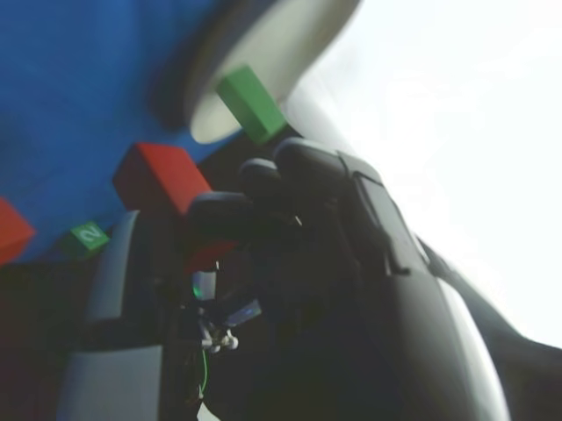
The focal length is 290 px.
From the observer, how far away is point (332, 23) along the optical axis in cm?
29.4
